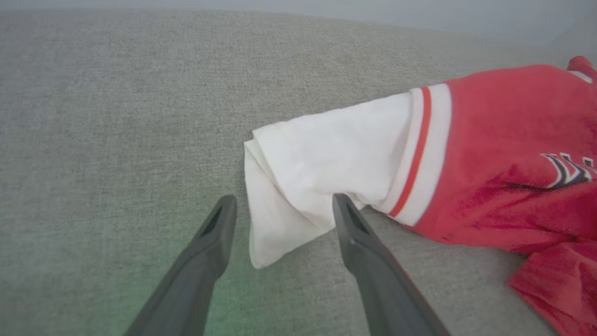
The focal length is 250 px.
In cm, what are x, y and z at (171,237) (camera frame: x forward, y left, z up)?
(13.2, 7.0, -3.8)

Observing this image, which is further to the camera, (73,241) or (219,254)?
(73,241)

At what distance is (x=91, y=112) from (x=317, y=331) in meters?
0.197

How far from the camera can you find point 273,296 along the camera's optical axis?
0.423ft

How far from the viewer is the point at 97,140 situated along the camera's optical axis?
150 millimetres

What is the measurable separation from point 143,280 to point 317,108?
155mm

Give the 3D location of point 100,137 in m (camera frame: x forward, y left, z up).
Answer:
(0.151, 0.128, 0.020)

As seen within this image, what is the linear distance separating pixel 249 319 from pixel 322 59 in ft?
0.660

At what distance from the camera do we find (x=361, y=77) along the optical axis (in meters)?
0.212

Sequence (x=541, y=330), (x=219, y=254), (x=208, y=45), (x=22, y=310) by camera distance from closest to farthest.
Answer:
(x=219, y=254) < (x=22, y=310) < (x=541, y=330) < (x=208, y=45)

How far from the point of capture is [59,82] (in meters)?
0.165

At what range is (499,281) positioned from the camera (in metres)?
0.158

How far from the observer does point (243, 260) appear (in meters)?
0.133

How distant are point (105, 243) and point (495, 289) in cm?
23.1

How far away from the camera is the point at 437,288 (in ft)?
0.484

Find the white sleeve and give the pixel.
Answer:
(329,152)

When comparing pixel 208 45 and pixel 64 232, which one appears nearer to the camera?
pixel 64 232

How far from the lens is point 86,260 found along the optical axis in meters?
0.121
